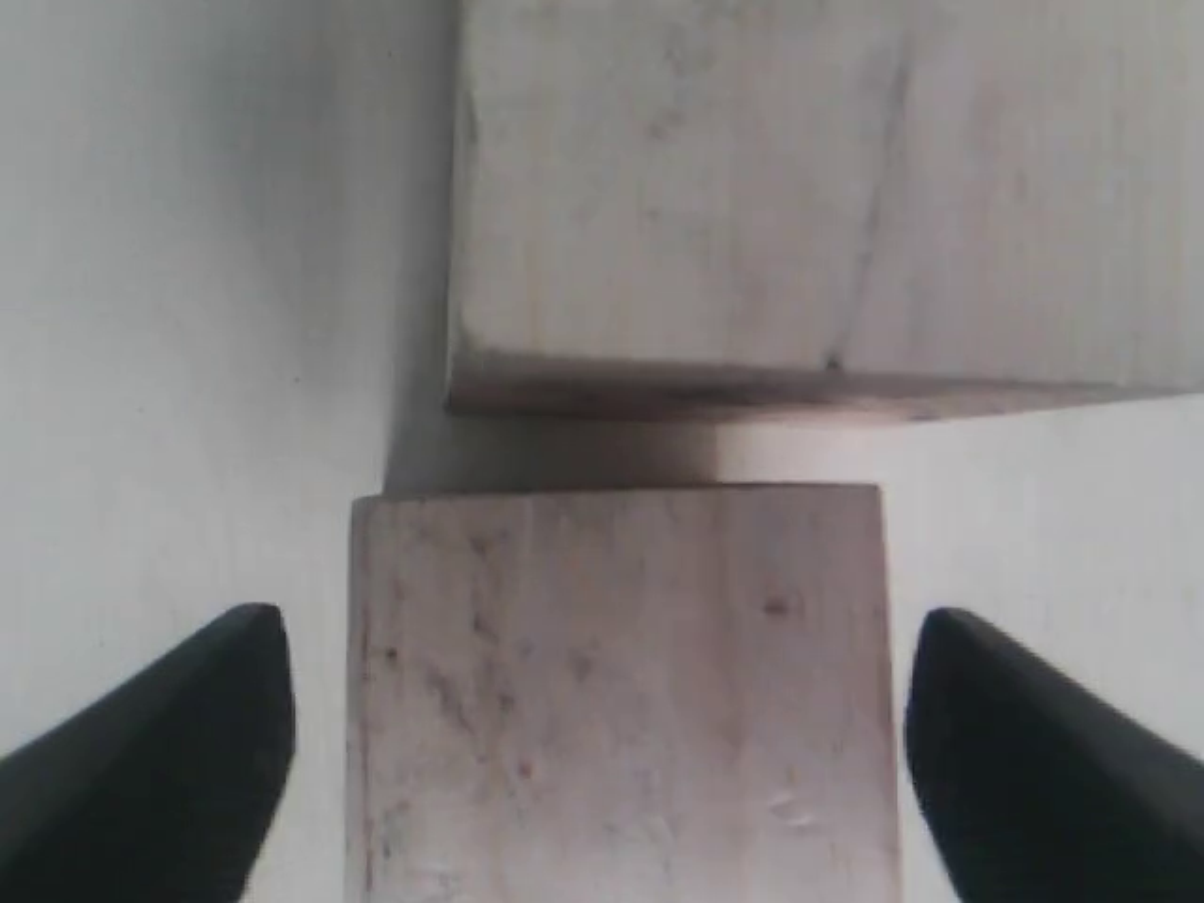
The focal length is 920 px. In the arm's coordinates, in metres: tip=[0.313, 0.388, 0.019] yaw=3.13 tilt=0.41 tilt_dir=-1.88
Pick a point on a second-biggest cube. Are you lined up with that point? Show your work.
Second-biggest cube: pixel (614, 697)
Where the gripper would land: (595, 661)
Error right in the image ≈ -0.001 m
Error up in the image ≈ 0.002 m
Image right, in the arm's axes = (cos(yaw), sin(yaw)) = (cos(3.13), sin(3.13)) = (-1.000, 0.012)
Image up, in the arm's axes = (-sin(yaw), cos(yaw)) = (-0.012, -1.000)
Move = error right · image right + error up · image up = -0.001 · (-1.000, 0.012) + 0.002 · (-0.012, -1.000) = (0.001, -0.002) m
Target = tip + move = (0.313, 0.388) + (0.001, -0.002) = (0.314, 0.386) m
Length of the move = √(0.001² + (-0.002)²) = 0.002 m
Lined up (within 0.02 m)? 0.002 < 0.02, so yes
